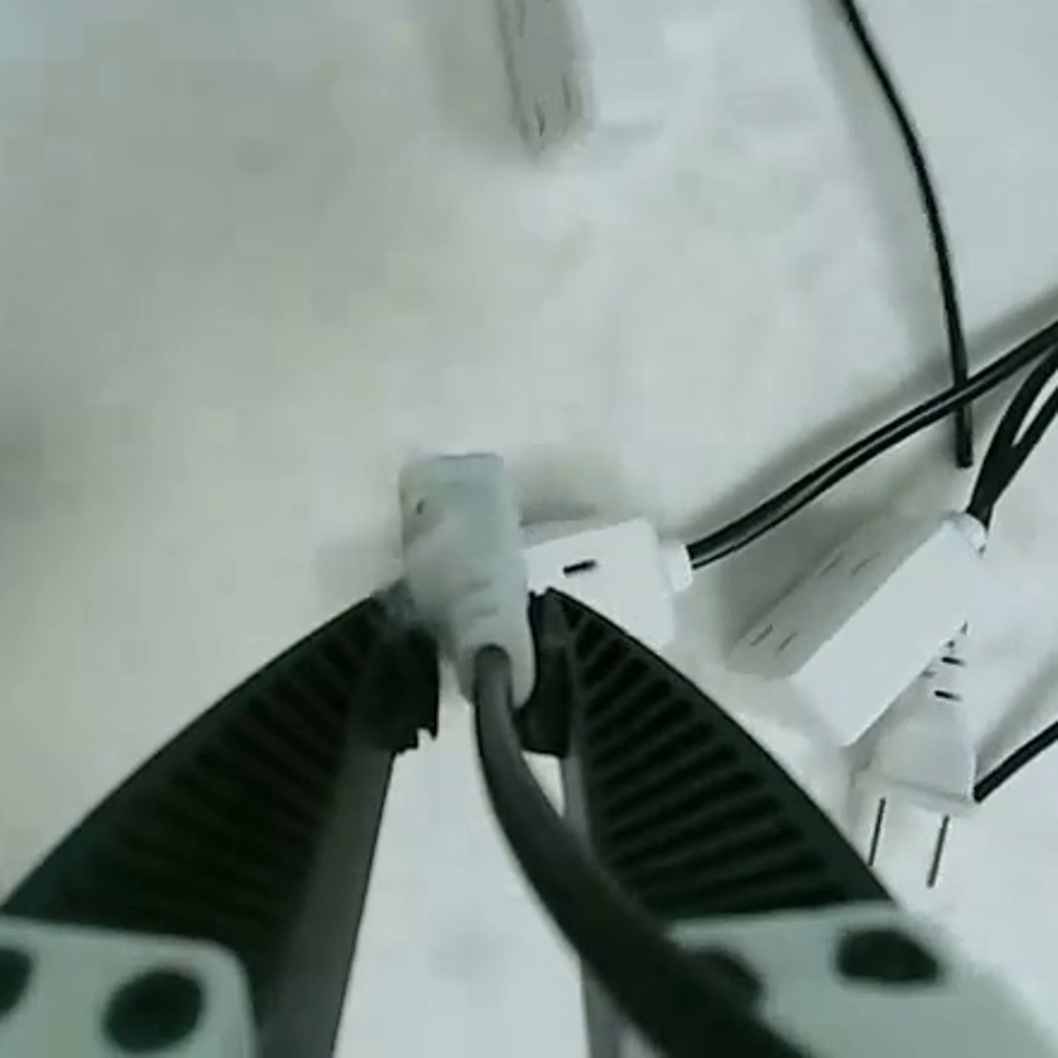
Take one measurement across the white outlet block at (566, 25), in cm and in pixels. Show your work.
Actual size ≈ 3.2 cm
Edges: (501, 34), (658, 13)
Size in the image = sqrt((658 - 501)^2 + (34 - 13)^2) = 158 px
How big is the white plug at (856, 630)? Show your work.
Actual size ≈ 5.7 cm
Edges: (777, 710), (969, 518)
Size in the image = sqrt((969 - 777)^2 + (710 - 518)^2) = 272 px
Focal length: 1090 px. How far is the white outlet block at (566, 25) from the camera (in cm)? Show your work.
Depth = focal length * actual size / size in the image = 1090 * 3.2 / 158 = 22.1 cm
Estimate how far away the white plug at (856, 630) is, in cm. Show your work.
Depth = focal length * actual size / size in the image = 1090 * 5.7 / 272 = 22.8 cm
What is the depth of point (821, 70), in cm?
25.1
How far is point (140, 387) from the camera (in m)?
0.209
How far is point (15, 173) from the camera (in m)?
0.208
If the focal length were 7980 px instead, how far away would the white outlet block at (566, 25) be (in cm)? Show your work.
Depth = focal length * actual size / size in the image = 7980 * 3.2 / 158 = 161.6 cm
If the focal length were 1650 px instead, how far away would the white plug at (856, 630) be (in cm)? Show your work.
Depth = focal length * actual size / size in the image = 1650 * 5.7 / 272 = 34.6 cm
